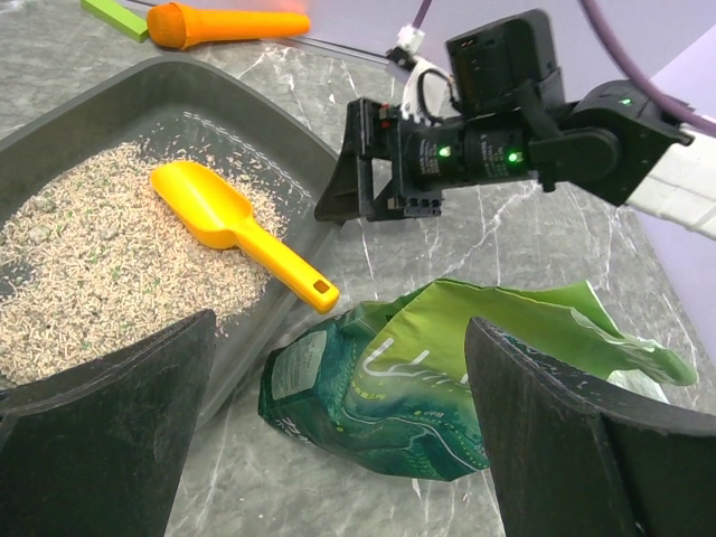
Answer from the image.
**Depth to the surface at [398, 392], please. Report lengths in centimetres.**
27.5

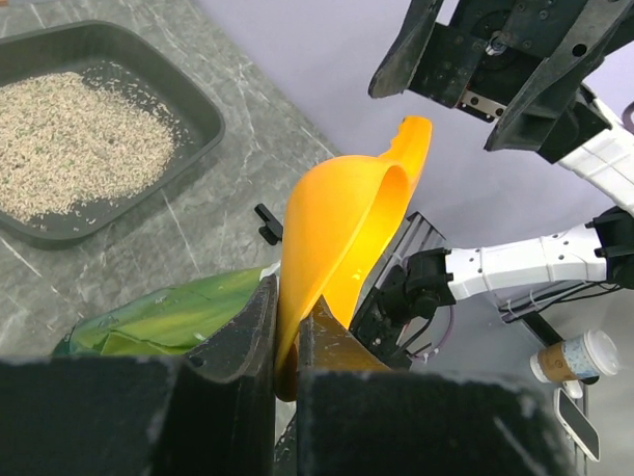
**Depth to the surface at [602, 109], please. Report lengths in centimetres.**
37.9

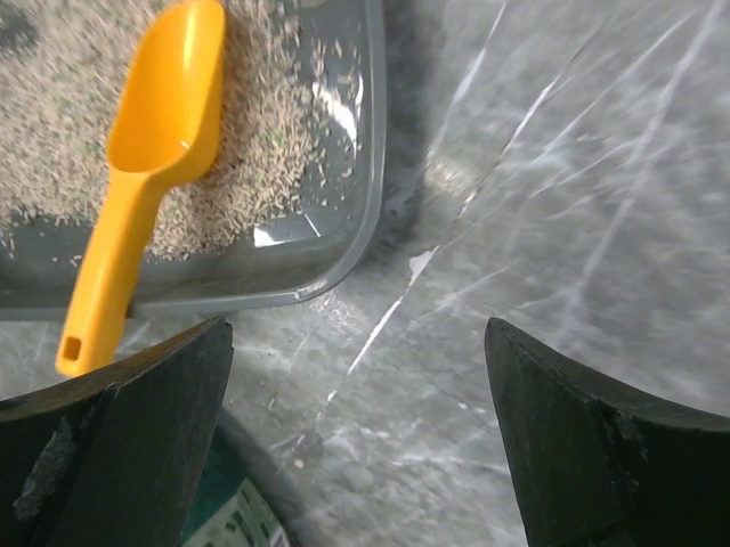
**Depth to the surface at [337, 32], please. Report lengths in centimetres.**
26.2

